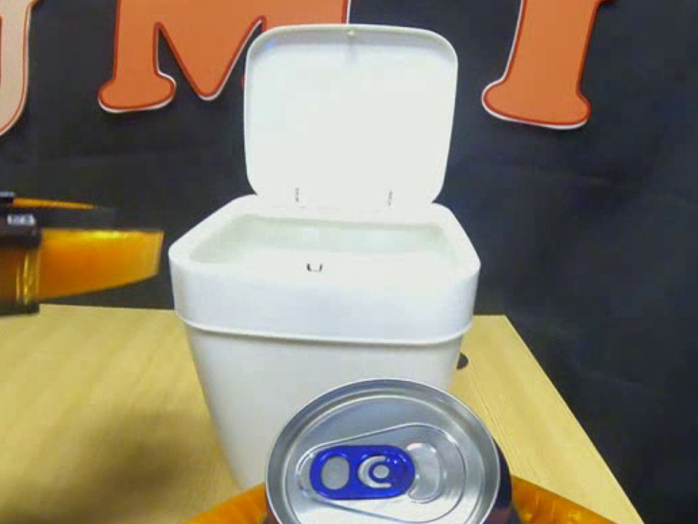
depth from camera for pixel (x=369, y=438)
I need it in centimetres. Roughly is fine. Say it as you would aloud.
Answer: eleven centimetres
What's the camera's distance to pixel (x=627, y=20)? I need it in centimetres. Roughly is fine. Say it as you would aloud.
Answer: forty-one centimetres
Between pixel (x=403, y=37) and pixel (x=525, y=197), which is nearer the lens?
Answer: pixel (x=403, y=37)
